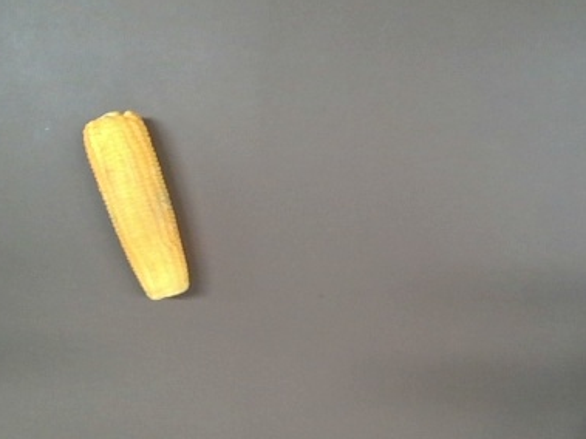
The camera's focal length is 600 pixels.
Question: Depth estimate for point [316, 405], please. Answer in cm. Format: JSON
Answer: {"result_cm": 53.3}

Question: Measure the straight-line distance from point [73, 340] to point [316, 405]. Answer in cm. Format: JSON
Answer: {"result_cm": 22.9}

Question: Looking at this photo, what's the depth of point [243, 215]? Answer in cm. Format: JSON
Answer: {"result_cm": 51.8}

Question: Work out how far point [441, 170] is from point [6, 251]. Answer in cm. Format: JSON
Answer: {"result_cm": 38.5}

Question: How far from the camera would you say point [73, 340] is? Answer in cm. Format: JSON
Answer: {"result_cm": 54.0}

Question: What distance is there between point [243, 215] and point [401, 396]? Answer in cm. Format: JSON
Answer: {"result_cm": 21.5}

